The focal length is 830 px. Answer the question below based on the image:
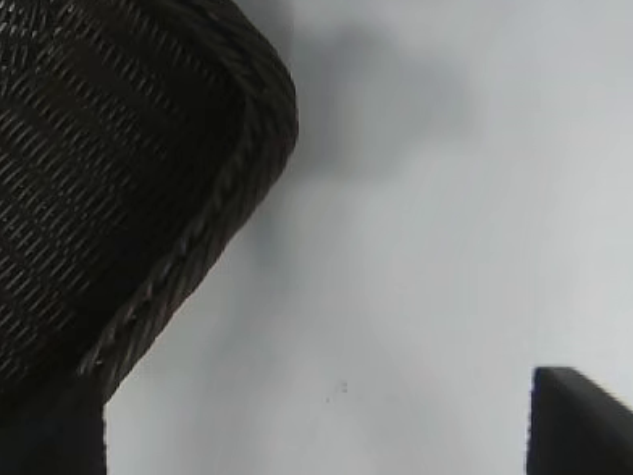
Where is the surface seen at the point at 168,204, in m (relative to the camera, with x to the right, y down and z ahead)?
(-0.065, -0.014, 0.364)

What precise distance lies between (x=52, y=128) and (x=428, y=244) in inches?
7.00

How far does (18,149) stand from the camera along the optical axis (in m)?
0.382

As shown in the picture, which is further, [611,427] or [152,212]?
[152,212]

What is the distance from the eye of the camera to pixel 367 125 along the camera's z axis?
334mm

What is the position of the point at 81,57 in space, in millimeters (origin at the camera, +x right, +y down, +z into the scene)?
(-104, -80, 368)

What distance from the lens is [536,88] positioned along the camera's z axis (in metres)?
0.315

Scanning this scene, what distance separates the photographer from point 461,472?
1.089 ft

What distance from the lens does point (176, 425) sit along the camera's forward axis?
0.368 meters

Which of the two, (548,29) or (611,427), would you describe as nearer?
(611,427)

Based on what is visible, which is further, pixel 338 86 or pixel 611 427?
pixel 338 86

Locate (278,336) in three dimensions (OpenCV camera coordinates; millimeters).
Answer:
(-16, 42, 352)

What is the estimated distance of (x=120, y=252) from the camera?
1.220 ft

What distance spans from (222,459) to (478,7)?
215 millimetres

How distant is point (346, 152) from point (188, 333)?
0.106 metres

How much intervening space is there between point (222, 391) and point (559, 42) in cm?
19.7

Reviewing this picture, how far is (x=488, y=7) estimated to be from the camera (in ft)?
1.044

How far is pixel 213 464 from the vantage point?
1.192 feet

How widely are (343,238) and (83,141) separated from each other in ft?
0.415

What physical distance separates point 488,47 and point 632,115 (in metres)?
0.058

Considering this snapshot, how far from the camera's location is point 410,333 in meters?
0.335
